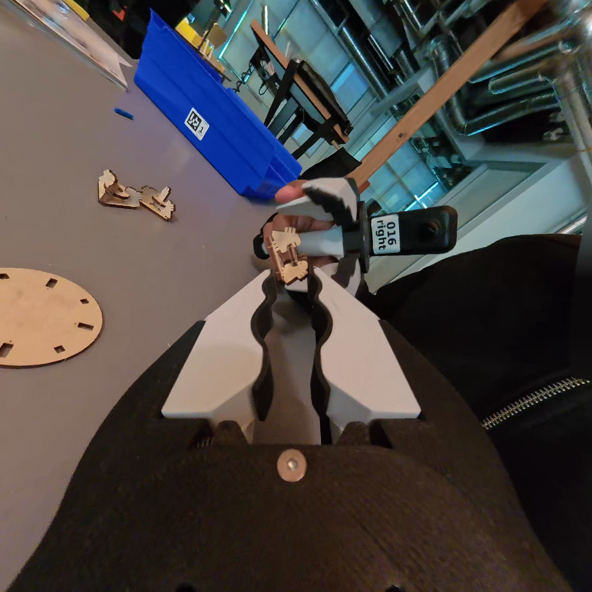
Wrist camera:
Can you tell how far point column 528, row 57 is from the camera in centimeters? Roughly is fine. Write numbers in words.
One hundred ninety-two centimetres.
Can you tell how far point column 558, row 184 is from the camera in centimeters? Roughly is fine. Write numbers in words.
Two hundred forty-two centimetres.
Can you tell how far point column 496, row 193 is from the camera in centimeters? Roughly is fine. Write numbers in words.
Two hundred ninety centimetres.
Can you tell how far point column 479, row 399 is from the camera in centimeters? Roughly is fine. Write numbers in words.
Twenty-one centimetres.
